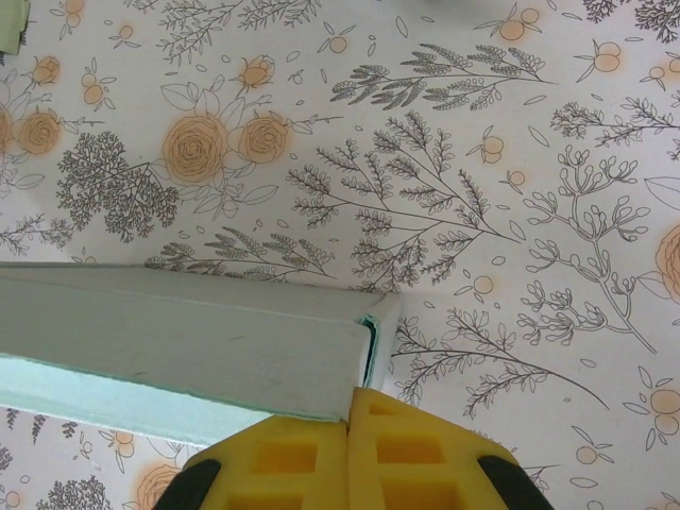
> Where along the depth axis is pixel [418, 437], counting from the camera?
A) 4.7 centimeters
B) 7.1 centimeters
B
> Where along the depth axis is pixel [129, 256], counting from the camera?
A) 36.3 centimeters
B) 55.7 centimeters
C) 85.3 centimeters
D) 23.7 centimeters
D
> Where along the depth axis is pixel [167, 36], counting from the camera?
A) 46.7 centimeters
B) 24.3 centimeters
B
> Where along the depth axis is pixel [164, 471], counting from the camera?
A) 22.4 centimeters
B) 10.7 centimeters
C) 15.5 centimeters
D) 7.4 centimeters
A
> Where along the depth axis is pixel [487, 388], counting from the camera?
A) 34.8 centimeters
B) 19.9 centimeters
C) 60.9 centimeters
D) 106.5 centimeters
B
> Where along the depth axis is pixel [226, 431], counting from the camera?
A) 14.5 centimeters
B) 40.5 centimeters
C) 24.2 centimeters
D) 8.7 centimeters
D
